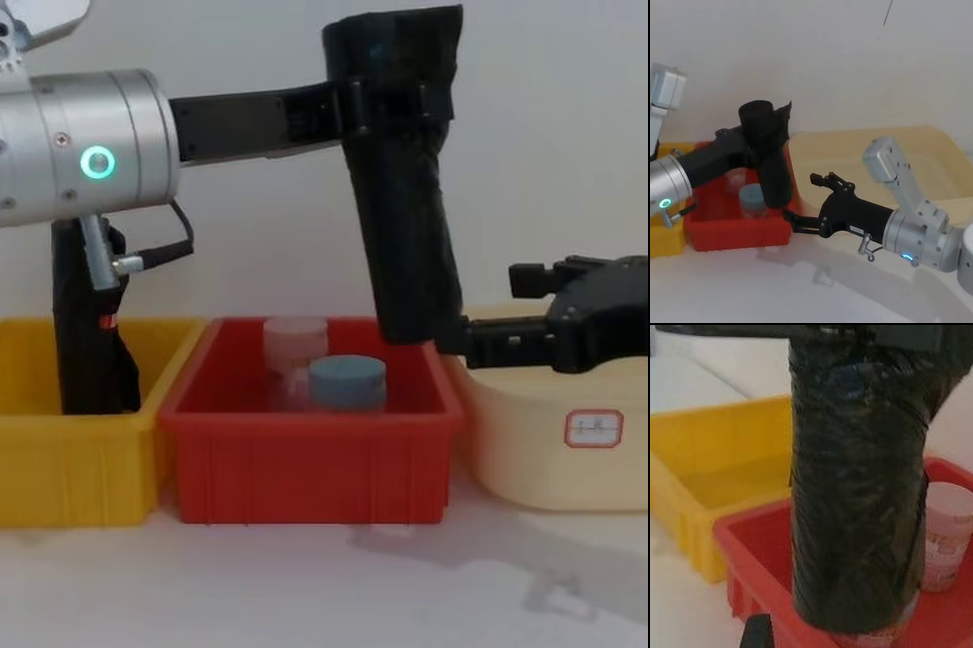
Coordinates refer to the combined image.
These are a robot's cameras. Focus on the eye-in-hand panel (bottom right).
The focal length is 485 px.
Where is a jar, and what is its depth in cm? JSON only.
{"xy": [951, 533], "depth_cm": 36.4}
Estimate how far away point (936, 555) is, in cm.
37.6
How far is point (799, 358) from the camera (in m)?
0.142
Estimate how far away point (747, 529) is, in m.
0.338
